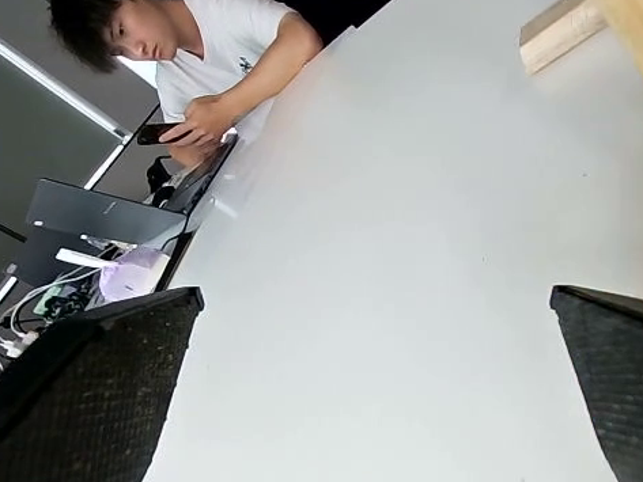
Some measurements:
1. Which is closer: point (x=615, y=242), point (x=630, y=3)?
Point (x=630, y=3) is in front.
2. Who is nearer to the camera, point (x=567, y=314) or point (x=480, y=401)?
Looks like point (x=567, y=314).
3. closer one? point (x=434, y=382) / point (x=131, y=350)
Point (x=131, y=350) is the nearer one.
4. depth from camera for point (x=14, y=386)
It's roughly 2.3 inches from the lens.
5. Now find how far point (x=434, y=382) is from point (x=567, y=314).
About 4.0 inches apart.
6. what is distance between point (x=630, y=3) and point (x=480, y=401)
Just about 5.5 inches.
